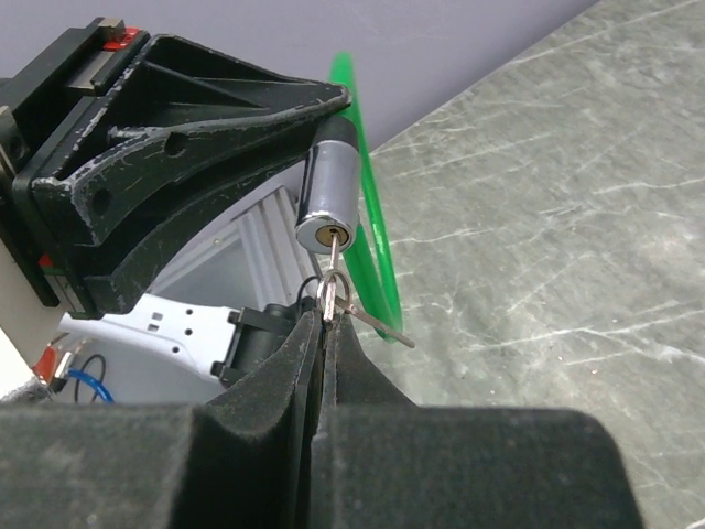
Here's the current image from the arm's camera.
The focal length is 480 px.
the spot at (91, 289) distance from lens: 6.2 inches.
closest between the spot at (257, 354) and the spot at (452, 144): The spot at (257, 354).
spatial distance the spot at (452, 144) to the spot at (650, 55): 9.1 inches.
